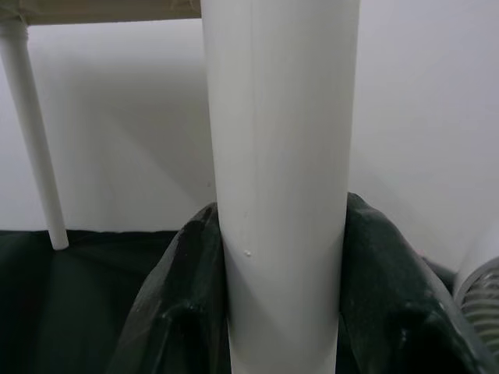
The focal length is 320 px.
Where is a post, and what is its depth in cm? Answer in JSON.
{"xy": [281, 54], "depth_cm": 6.1}
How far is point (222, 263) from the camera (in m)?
0.076
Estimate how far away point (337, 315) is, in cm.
8.3
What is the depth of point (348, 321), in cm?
7.5
